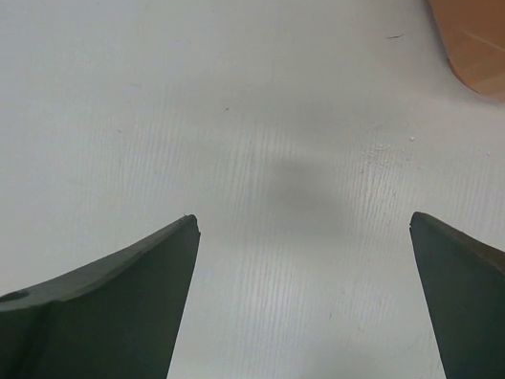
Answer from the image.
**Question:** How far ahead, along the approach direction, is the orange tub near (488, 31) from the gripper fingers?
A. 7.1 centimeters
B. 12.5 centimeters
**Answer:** B

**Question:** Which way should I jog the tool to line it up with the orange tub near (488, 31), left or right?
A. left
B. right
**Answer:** B

